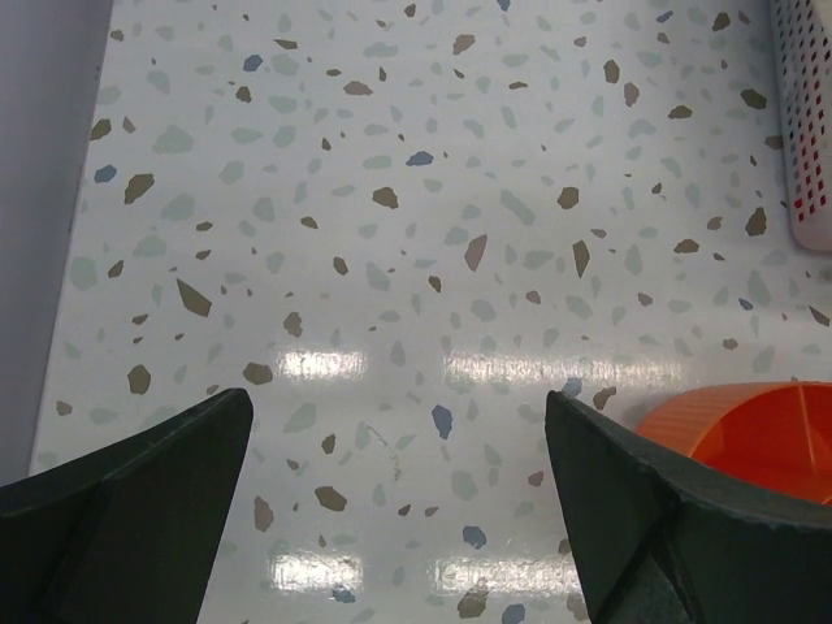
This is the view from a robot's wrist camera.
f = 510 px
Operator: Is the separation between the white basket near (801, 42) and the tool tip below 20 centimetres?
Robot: No.
